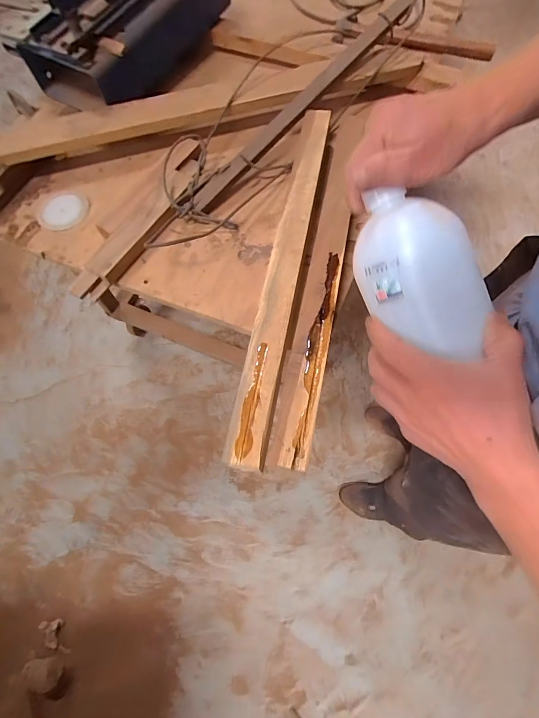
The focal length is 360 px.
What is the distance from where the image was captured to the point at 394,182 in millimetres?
283

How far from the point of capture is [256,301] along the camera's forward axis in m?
0.571

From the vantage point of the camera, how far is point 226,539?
3.656ft

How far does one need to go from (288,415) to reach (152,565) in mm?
925

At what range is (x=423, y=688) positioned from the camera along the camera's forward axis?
3.136 feet

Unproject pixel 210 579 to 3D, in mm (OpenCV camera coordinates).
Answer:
(-174, 652, 1074)

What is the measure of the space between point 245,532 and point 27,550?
656 mm

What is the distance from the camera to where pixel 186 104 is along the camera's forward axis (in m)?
0.660

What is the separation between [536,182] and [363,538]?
1.565 m

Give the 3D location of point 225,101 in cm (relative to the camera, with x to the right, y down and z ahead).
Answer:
(-8.4, -49.2, 69.3)

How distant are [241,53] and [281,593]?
140.0 centimetres

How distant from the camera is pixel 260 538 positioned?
3.644 ft

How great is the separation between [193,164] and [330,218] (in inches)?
11.36

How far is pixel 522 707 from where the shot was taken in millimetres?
946

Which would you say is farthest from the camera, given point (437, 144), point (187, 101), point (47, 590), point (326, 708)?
point (47, 590)

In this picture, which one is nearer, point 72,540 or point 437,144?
point 437,144

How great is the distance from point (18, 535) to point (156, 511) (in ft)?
1.359

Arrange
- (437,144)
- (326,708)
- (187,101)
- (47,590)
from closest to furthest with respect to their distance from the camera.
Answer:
(437,144) → (187,101) → (326,708) → (47,590)

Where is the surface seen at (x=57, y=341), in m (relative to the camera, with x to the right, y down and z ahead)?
(-0.794, -0.065, 1.362)

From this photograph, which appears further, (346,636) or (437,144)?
(346,636)

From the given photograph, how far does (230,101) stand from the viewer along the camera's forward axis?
2.217ft

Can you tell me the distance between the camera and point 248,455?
1.404 feet

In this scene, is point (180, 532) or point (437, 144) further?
point (180, 532)
